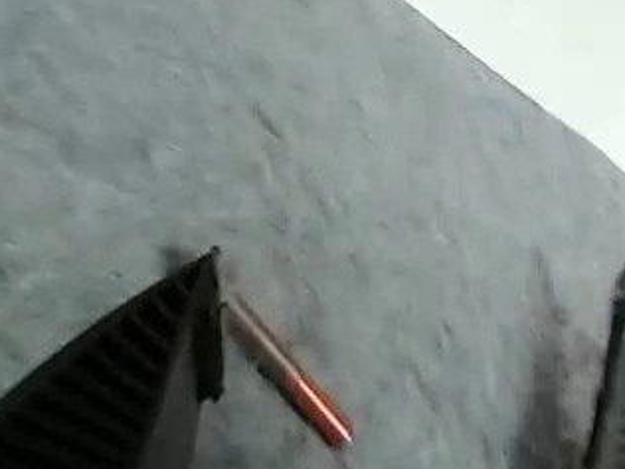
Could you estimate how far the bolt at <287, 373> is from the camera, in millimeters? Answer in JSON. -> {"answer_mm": 281}
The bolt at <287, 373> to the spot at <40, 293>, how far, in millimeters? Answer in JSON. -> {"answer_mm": 82}
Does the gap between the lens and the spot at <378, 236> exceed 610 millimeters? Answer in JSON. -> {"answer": false}
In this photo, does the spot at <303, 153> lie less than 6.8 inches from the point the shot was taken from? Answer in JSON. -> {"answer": false}
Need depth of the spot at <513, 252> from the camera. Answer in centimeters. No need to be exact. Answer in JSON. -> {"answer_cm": 44}
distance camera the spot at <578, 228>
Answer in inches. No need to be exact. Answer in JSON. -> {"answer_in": 20}
